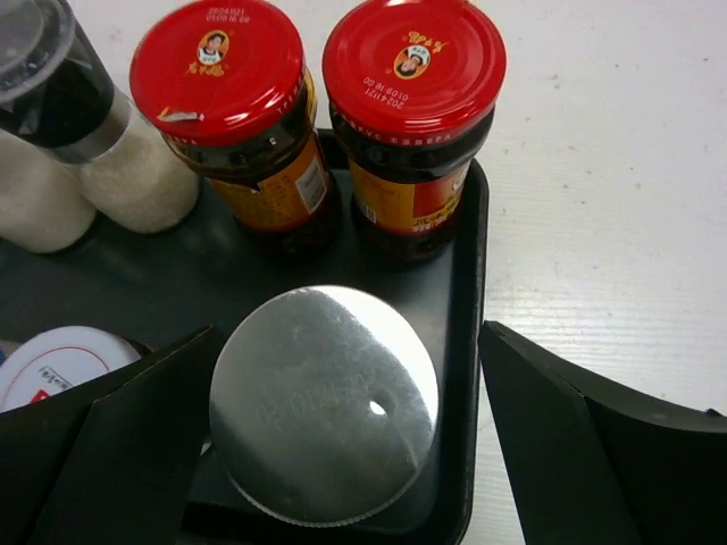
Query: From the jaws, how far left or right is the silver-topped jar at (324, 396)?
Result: left by 0.5 cm
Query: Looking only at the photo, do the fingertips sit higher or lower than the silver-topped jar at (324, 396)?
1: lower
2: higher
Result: 2: higher
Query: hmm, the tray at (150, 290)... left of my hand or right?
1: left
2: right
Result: 1: left
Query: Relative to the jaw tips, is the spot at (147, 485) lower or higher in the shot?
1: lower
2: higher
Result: 1: lower
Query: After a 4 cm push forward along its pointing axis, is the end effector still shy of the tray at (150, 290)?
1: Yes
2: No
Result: 1: Yes
